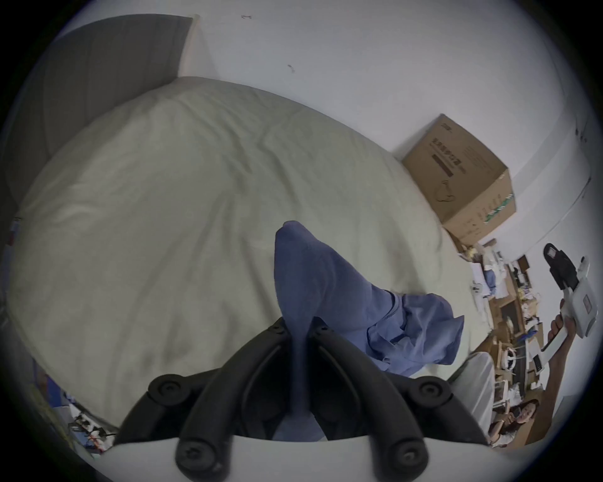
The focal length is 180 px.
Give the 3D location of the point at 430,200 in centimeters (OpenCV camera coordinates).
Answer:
(73.1, -23.2, 82.6)

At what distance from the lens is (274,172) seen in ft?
1.085

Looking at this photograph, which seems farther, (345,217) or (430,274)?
(430,274)

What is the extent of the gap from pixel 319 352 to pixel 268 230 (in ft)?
0.661

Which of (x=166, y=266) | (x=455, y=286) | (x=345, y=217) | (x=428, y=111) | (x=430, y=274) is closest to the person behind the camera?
(x=166, y=266)

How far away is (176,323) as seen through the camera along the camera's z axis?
5.59 inches

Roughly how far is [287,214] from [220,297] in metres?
0.166

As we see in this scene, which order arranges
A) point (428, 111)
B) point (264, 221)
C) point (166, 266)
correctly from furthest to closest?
point (428, 111) → point (264, 221) → point (166, 266)

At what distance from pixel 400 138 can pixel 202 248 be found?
1.287 meters

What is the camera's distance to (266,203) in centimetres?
28.1

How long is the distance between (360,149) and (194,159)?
2.188ft

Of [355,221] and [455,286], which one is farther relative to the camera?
[455,286]

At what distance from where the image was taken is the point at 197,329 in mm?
149

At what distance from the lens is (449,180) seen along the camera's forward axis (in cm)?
71.2

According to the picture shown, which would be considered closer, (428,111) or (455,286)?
(455,286)

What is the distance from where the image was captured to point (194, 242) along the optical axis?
19.6cm

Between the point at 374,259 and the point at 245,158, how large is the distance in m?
0.322

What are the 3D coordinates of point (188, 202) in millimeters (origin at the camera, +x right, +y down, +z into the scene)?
(-161, -56, 219)

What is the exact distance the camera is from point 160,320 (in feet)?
0.443

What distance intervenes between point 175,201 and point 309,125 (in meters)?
0.578

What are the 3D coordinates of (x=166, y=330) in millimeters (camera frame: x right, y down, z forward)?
(-138, 91, 133)

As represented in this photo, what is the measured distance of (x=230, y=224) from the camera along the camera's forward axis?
0.232 metres

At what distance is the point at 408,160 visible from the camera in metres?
1.020
